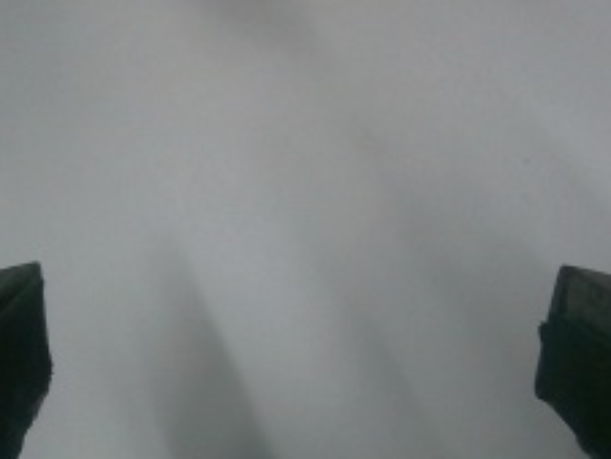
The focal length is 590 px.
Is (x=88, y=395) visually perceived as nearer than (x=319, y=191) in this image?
Yes

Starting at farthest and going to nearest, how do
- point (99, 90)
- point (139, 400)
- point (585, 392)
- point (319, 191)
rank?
point (99, 90) > point (319, 191) > point (139, 400) > point (585, 392)

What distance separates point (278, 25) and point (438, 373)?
12.2 centimetres

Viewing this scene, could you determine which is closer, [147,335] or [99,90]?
[147,335]

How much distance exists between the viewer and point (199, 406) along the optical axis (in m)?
0.14

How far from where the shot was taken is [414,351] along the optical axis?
14.3 centimetres

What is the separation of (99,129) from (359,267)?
0.09 m

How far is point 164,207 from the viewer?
165 mm

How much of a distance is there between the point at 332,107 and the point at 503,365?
87mm

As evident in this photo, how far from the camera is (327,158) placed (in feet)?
0.56

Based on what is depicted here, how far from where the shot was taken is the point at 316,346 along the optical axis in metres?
0.14

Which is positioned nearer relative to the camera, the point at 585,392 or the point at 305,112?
the point at 585,392

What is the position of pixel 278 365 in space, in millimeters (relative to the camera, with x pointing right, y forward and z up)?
(-7, 142, -33)

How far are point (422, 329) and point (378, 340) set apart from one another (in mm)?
11

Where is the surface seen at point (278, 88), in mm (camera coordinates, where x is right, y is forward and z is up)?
(-9, 184, 43)

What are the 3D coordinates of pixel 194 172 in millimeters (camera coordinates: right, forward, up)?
(-33, 171, 17)

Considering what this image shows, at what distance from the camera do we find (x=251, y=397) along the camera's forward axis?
0.14 m

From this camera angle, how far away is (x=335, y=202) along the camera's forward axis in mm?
164

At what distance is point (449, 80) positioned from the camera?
0.18m

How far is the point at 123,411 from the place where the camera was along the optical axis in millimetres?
138

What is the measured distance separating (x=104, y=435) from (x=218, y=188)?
0.07 meters

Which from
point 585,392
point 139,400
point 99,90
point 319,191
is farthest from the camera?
point 99,90
